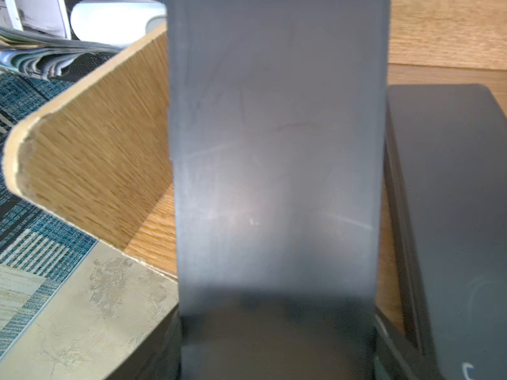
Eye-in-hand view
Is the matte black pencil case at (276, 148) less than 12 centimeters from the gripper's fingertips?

Yes.

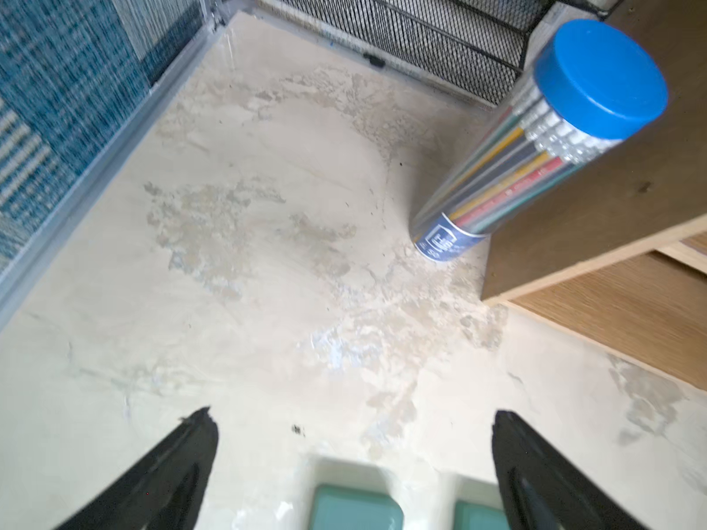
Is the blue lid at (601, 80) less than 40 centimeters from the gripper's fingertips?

Yes.

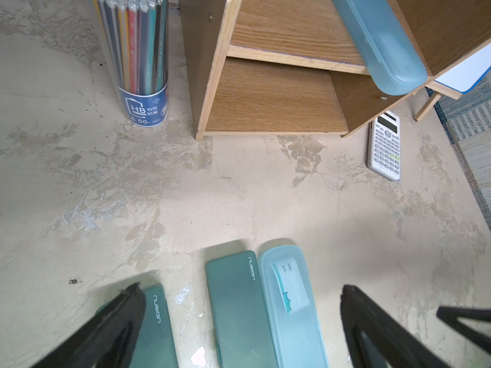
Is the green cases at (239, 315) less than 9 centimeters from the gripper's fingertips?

No.

